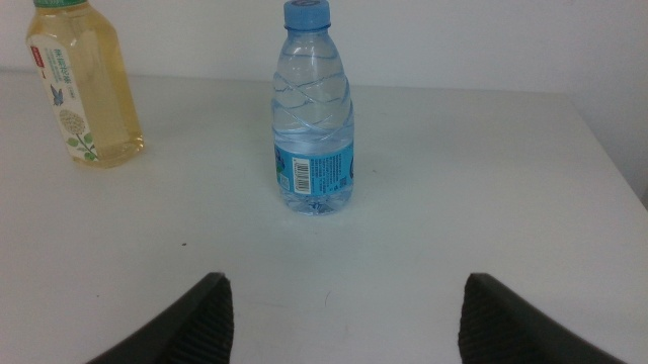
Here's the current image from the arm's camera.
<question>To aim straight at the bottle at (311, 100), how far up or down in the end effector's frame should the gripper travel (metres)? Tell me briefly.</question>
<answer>Target offset 0.012 meters up.</answer>
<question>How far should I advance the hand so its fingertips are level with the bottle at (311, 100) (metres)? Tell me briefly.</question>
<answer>The bottle at (311, 100): 0.229 meters.</answer>
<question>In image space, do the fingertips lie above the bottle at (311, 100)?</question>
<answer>No.</answer>
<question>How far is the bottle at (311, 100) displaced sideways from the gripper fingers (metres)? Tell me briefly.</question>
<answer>Best guess: 0.016 meters left.</answer>
